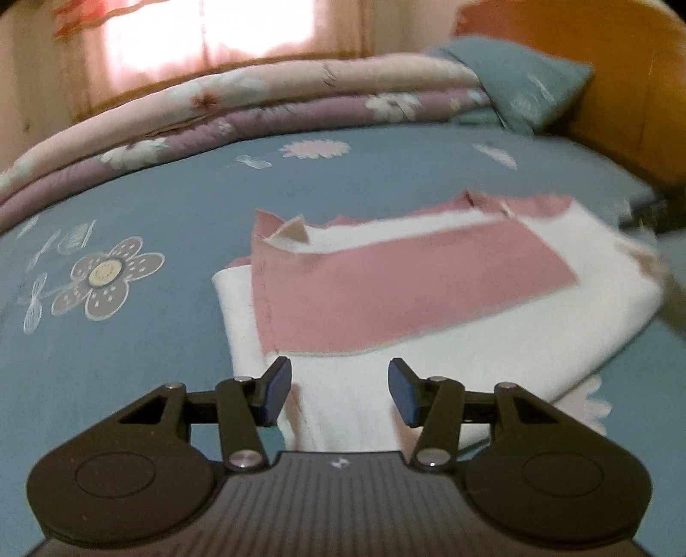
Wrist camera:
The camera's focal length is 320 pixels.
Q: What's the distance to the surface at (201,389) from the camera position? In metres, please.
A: 0.207 metres.
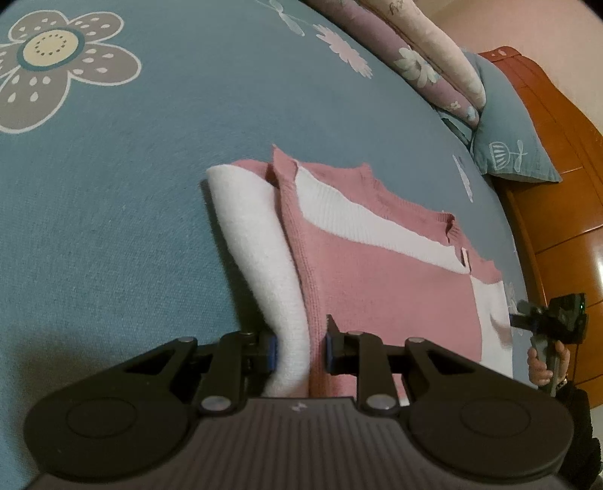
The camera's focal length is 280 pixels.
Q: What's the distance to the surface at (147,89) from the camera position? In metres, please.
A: 0.146 metres.
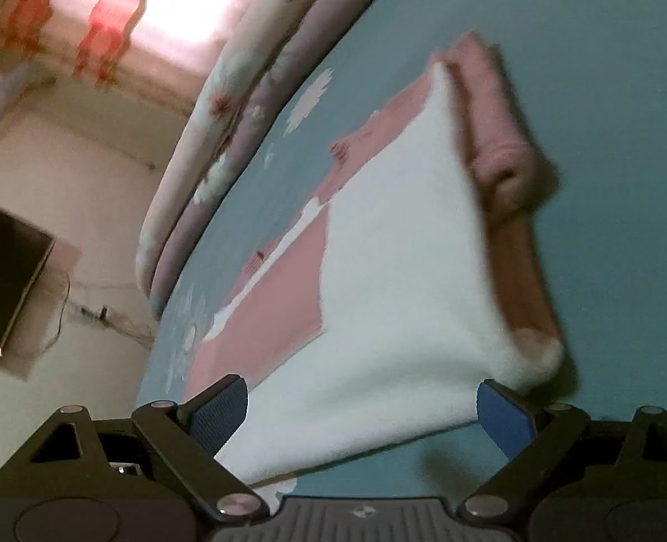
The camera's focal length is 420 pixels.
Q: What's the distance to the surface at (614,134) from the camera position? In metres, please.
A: 0.142 metres.
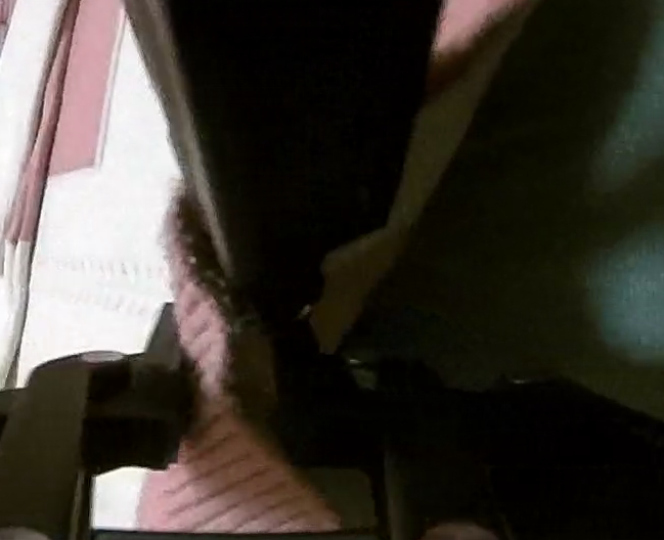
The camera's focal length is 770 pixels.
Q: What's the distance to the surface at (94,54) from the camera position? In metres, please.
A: 0.368 metres.
